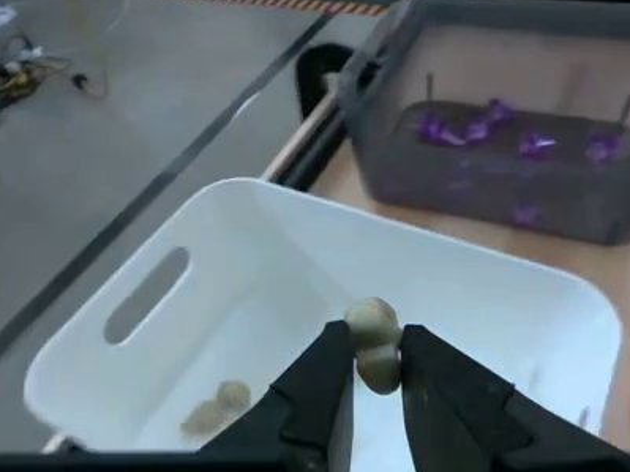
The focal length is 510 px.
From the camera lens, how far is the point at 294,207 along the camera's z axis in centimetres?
24.9

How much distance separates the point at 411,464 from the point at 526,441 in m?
0.182

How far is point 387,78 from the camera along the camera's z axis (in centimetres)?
37.4

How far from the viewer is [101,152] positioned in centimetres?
202.1

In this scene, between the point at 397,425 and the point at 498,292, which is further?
the point at 397,425

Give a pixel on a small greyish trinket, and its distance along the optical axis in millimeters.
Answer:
(373, 335), 101 millimeters

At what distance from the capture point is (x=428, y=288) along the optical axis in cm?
23.2

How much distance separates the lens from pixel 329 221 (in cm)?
24.1

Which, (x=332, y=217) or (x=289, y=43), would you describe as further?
(x=289, y=43)

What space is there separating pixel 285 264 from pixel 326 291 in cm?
2.7

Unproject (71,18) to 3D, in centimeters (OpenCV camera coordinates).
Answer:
(-138.6, -124.2, 299.8)

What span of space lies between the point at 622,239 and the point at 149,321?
0.862 ft

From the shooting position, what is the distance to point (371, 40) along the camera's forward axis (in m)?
0.351

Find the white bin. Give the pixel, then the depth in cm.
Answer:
(218, 291), 27.6 cm

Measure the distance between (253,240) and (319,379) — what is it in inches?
7.80

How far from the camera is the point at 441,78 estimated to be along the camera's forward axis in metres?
0.416

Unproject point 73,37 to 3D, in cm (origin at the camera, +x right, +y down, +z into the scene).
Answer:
(-129.8, -106.8, 282.1)

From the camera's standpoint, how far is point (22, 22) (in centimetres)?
306.3

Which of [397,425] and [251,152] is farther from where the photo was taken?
[251,152]
